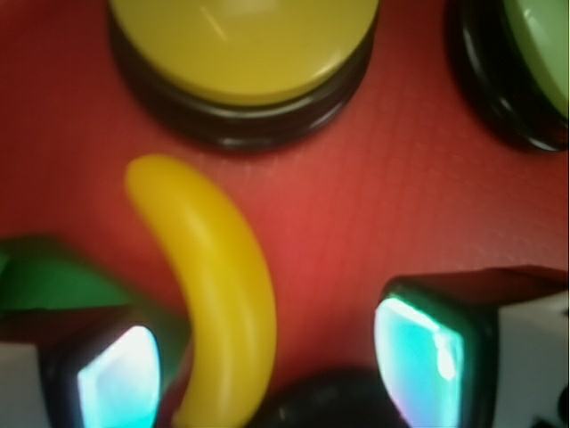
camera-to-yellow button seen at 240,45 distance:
6.6 cm.
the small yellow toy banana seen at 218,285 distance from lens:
8.2 cm.
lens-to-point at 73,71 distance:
9.2 cm.
